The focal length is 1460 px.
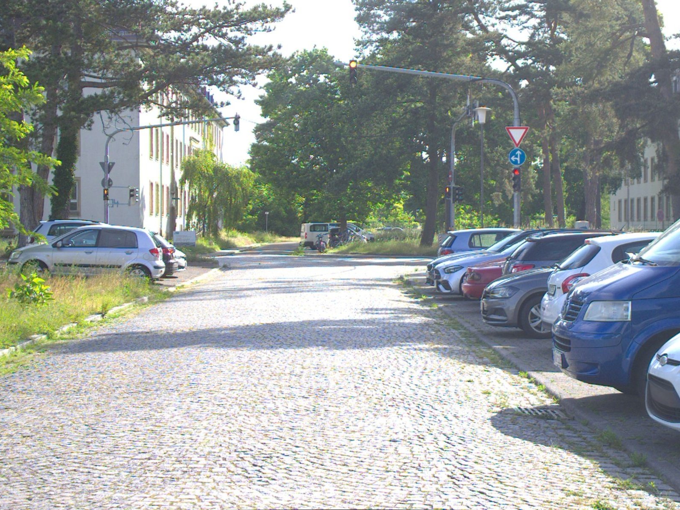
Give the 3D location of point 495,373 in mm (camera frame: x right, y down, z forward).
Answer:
(1687, 1279, 15783)

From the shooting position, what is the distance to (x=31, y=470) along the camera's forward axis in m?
9.14

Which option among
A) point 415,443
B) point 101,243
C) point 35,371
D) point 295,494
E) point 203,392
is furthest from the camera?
point 101,243

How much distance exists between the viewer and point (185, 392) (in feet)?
43.4

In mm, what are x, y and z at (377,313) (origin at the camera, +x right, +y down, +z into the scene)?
(641, 1008, 25168)

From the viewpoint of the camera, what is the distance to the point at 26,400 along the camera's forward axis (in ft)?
42.5

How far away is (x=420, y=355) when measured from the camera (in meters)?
17.4

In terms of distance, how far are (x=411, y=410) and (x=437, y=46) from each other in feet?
214

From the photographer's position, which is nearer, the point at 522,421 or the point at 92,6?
the point at 522,421

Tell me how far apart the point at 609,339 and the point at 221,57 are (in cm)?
4056

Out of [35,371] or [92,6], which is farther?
[92,6]

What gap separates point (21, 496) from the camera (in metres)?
8.29

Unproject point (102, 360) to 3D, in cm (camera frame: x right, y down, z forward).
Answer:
(-271, 120, 1666)

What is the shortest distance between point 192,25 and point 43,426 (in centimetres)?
4636

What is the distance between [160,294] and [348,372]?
1677 cm

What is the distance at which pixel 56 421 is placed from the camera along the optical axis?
11546mm

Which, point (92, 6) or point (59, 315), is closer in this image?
point (59, 315)

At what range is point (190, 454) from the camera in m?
9.65

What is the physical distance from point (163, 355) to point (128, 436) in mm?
6493

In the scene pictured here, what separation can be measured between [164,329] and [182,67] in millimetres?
31125

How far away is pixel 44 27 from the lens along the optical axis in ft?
190

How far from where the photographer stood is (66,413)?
1199 centimetres

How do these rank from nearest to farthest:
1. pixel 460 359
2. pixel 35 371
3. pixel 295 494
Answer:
pixel 295 494, pixel 35 371, pixel 460 359
